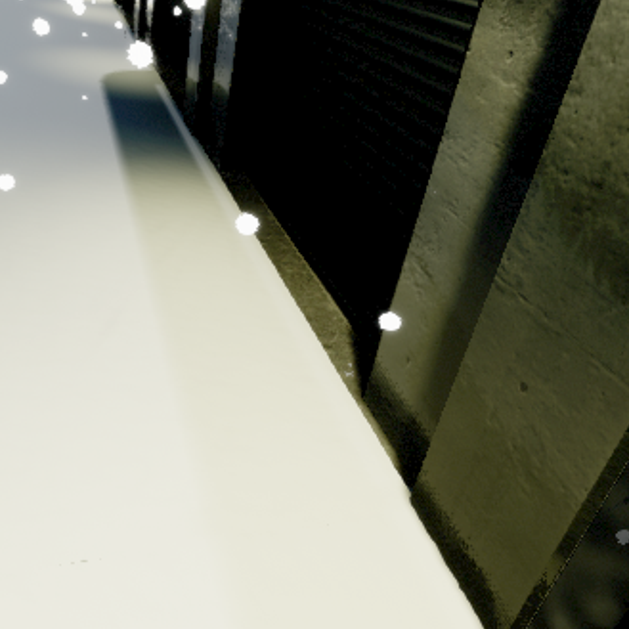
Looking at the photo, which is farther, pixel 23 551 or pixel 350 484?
pixel 350 484

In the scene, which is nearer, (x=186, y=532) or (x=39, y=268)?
(x=186, y=532)

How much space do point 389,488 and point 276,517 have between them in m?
0.75

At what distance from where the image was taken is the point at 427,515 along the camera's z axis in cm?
353

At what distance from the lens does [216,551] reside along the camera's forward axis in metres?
3.13

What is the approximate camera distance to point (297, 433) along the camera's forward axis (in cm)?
399

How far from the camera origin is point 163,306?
4932 mm

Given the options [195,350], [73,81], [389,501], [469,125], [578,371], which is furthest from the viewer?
[73,81]

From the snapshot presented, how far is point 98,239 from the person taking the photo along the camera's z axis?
5704mm

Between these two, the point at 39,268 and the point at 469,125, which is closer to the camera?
the point at 469,125

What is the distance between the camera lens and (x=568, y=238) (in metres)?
2.52

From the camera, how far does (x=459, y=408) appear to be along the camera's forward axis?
3218 mm

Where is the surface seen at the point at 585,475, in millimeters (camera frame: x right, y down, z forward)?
(1053, 623, 2490)

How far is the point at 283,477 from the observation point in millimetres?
3649

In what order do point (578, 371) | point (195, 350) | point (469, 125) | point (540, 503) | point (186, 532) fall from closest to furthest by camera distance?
point (578, 371)
point (540, 503)
point (186, 532)
point (469, 125)
point (195, 350)

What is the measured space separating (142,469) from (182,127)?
7189 millimetres

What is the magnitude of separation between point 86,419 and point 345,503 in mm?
1630

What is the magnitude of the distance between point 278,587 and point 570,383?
1.68 meters

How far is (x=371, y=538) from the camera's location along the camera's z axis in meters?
3.41

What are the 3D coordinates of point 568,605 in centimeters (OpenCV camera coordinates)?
(61, 70, 156)

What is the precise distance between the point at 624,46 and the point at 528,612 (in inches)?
93.6

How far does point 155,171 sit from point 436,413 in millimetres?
5274

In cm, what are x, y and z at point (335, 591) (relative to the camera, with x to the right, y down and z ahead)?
(9, 136, 309)
